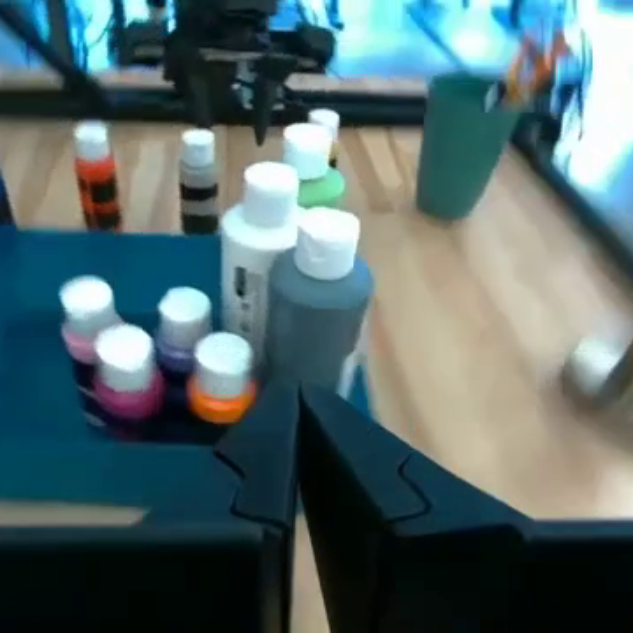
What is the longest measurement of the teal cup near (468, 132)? ~13.4 cm
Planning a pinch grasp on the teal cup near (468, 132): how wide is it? ~7.1 cm
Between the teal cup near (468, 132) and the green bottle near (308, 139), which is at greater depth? The teal cup
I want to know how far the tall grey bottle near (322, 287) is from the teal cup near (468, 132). ~32.6 cm
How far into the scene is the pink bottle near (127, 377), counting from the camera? ~27.9 cm
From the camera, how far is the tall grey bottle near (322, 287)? ~26.0 cm
